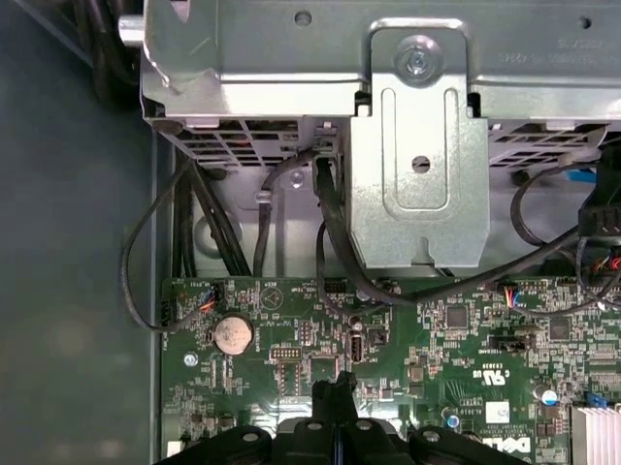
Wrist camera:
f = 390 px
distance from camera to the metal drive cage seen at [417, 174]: 13.3 centimeters
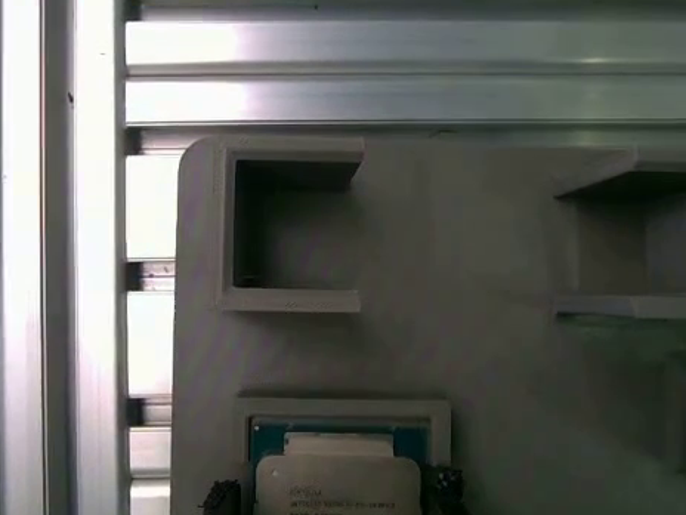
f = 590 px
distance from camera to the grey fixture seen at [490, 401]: 17.0 centimeters
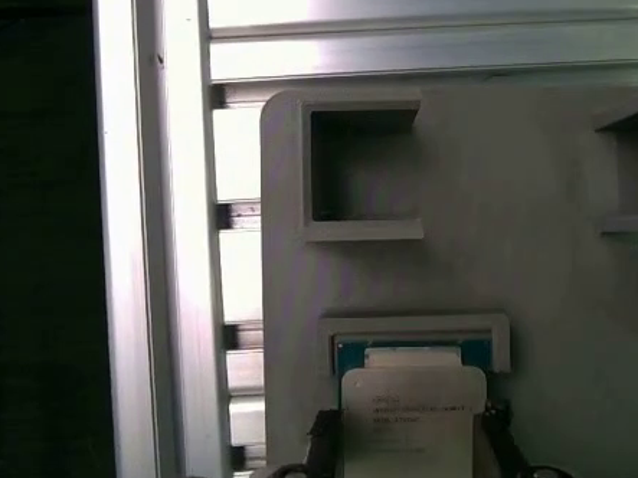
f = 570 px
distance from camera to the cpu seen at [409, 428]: 16.6 centimeters
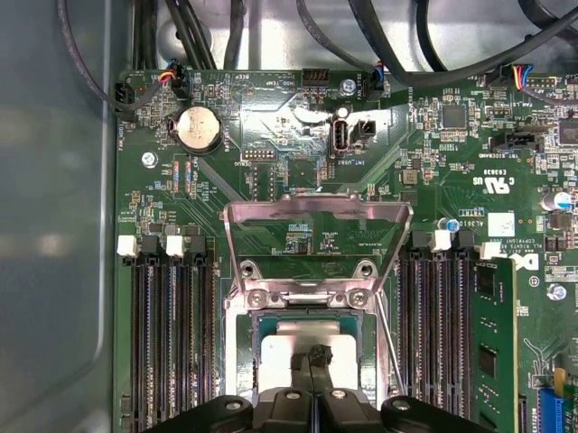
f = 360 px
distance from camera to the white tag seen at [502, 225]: 17.3 centimeters
